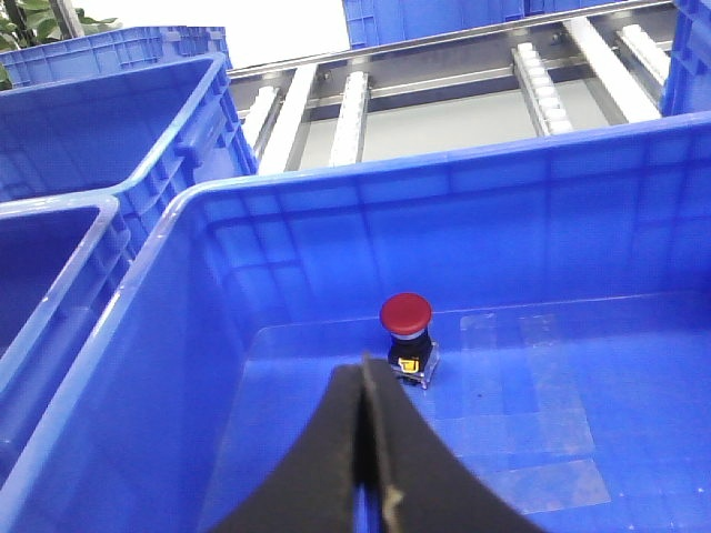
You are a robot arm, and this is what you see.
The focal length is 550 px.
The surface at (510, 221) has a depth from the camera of 0.42m.
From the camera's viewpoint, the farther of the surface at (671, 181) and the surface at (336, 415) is the surface at (671, 181).
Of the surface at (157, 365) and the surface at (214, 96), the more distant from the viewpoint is the surface at (214, 96).
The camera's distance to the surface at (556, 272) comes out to 0.45m.
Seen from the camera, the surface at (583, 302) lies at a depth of 0.47m.
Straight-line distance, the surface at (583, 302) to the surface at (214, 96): 0.46m.
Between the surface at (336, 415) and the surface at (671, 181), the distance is 0.39m.
